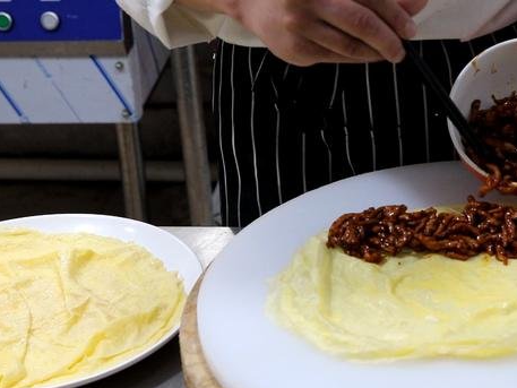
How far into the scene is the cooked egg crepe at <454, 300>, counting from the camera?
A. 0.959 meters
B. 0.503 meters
A. 0.959 meters
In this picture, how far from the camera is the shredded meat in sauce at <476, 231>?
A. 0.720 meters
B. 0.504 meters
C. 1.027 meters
C. 1.027 meters
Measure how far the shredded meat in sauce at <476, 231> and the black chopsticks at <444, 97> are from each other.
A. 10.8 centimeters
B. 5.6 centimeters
A. 10.8 centimeters
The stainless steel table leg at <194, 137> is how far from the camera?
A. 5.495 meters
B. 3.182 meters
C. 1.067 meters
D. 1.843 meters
D. 1.843 meters
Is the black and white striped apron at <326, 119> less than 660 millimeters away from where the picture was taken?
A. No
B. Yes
A. No
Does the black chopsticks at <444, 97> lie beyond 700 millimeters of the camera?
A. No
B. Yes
B. Yes
